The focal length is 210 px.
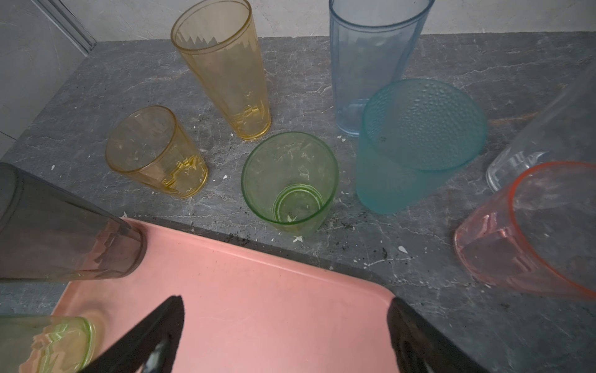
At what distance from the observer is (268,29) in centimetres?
42.3

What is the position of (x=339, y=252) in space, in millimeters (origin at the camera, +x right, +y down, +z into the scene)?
(60, 69, 230)

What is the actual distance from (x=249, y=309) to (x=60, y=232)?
0.18 metres

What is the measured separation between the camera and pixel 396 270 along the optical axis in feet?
0.70

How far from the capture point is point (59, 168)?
366mm

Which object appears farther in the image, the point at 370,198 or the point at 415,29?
the point at 370,198

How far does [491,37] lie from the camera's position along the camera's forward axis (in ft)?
1.04

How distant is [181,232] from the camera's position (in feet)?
0.85

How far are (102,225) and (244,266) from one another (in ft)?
0.49

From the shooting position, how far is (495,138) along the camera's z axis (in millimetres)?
254

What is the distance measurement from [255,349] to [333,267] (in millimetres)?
108

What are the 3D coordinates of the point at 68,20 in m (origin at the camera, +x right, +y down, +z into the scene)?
(-0.532, -0.385, 0.513)

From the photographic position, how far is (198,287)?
0.24 metres

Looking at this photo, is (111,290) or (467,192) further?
(111,290)

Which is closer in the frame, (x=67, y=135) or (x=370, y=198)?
(x=370, y=198)

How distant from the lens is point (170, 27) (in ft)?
1.55

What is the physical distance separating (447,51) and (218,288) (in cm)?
45.2
